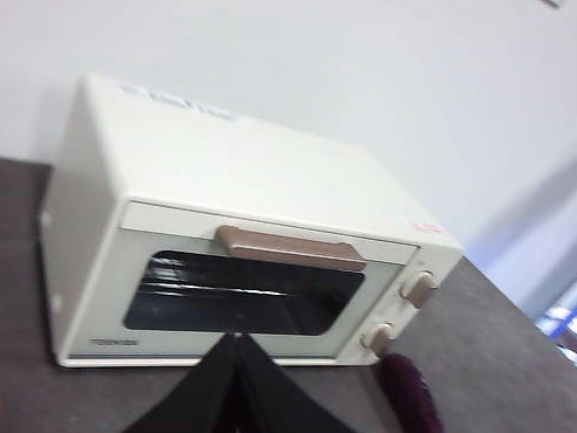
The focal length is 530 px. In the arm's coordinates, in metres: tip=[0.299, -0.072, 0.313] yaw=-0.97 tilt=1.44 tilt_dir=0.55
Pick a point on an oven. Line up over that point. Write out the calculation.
Oven: at (239, 244)
Where the gripper would land: below the image
Offset right in the image ≈ 0.038 m
Offset up in the image ≈ 0.243 m
Image right, in the arm's axes = (cos(yaw), sin(yaw)) = (cos(-0.97), sin(-0.97)) = (0.565, -0.825)
Image up, in the arm's axes = (-sin(yaw), cos(yaw)) = (0.825, 0.565)
Move = offset right × image right + offset up × image up = 0.038 × (0.565, -0.825) + 0.243 × (0.825, 0.565) = (0.222, 0.106) m
Target = tip + move = (0.299, -0.072) + (0.222, 0.106) = (0.521, 0.034) m
Length of the move = √(0.222² + 0.106²) = 0.246 m
Already lined up (within 0.02 m)? 0.246 ≥ 0.02, so no
